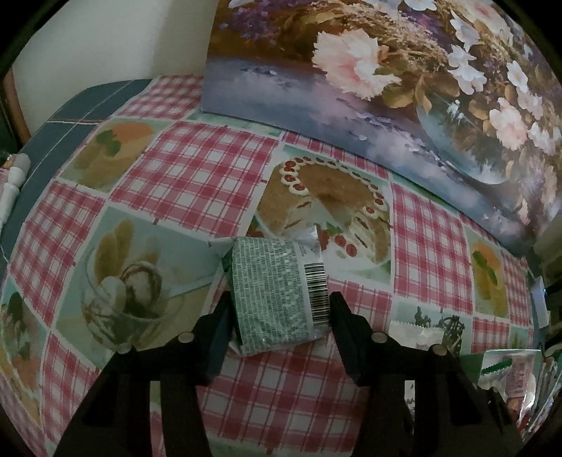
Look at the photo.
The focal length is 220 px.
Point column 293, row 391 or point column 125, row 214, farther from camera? point column 125, row 214
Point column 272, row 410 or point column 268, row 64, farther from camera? point column 268, row 64
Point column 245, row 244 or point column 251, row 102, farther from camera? point column 251, row 102
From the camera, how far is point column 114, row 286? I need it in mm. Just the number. 114
